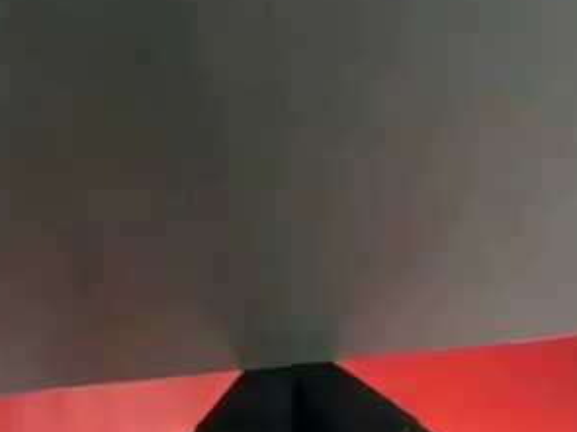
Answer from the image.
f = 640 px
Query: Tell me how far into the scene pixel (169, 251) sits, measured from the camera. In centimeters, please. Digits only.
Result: 8.2
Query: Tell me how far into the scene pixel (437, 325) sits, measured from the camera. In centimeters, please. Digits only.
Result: 9.7
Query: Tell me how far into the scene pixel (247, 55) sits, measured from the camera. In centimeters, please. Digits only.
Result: 7.0
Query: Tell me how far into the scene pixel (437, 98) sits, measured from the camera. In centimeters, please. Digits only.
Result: 7.7
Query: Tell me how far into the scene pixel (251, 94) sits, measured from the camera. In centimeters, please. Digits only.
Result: 7.2
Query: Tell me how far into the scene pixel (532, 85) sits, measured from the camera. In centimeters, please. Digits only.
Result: 7.8
